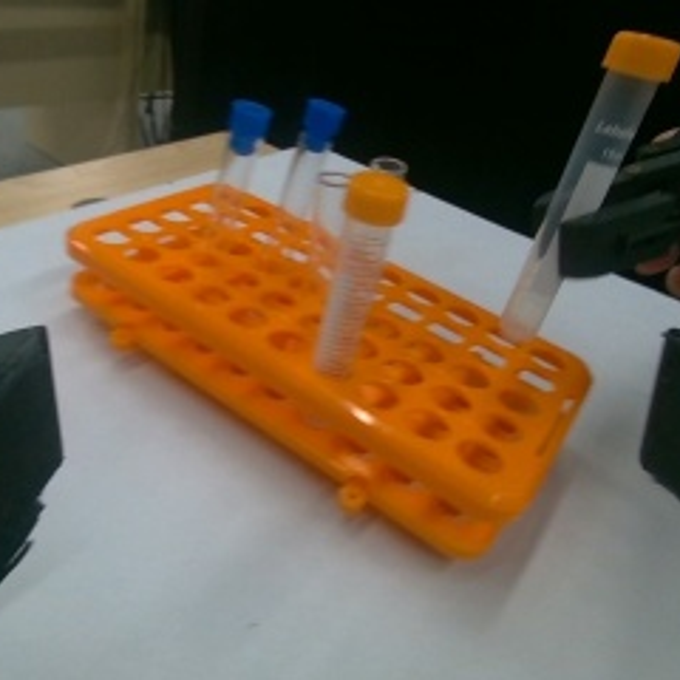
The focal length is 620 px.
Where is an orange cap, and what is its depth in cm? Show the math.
Pixel: (641, 55)
Edge pixels: (611, 46), (676, 65)
Span in the image = √((676 − 611)² + (65 − 46)²) = 68 px
Real span ≈ 2.0 cm
Depth = focal length × real span / span in the image = 620 × 2.0 / 68 = 18.2 cm
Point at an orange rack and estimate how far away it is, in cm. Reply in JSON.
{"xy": [434, 432], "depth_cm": 24.2}
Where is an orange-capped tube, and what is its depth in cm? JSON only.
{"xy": [381, 191], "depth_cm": 20.0}
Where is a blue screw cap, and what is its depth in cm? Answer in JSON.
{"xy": [250, 117], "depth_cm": 26.1}
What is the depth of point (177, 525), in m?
0.238
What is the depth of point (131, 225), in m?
0.328
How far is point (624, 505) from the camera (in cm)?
29.1
